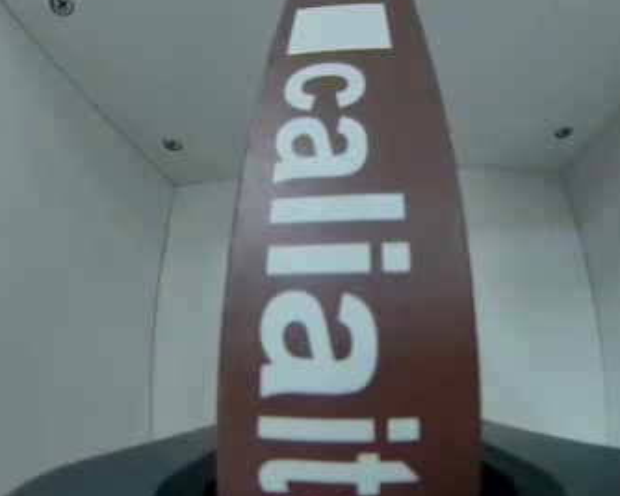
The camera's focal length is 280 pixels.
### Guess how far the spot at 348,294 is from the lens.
3.9 cm

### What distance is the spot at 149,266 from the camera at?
21.8 cm

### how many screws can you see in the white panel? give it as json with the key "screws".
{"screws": 3}

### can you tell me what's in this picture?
a brown item with big white lettering is held up close to the camera inside a white, box-like space with screws in one panel.

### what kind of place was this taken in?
it looks like the inside of a plain white box or compartment with screws in one of its panels.

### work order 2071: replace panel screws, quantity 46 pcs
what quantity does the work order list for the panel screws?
46 pcs

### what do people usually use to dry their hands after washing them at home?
a towel

